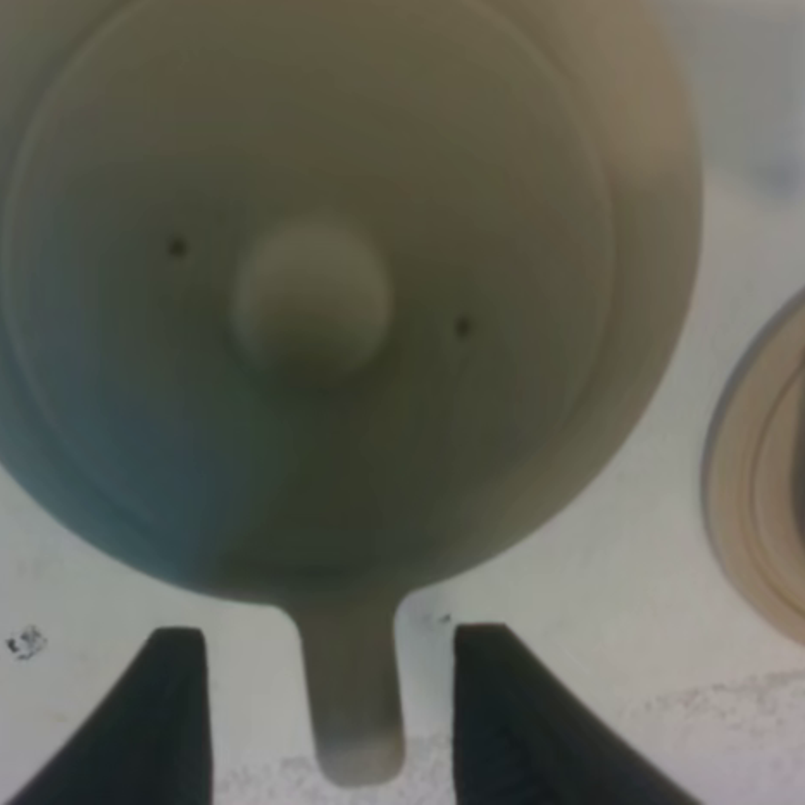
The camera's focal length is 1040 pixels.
> How far are you from the loop handle at <350, 711>? Measure from the fingertips.
0.8 centimetres
> how far is the brown teapot at <311, 305> off the gripper centerline, left or right?
Left 0.2 centimetres
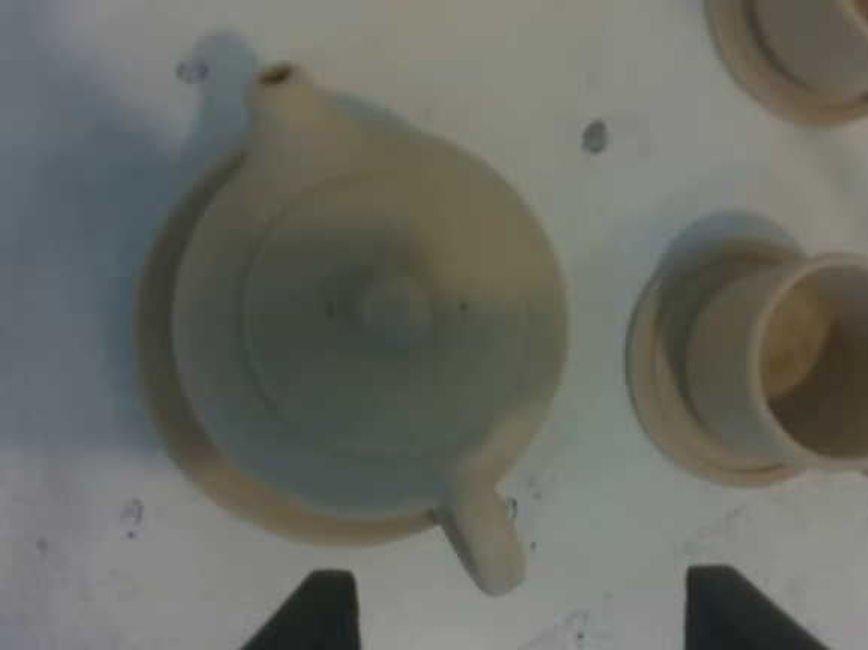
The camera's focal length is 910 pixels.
> How far are you from the brown teapot at <369, 309>? Measure from the fingertips.
7.3 centimetres
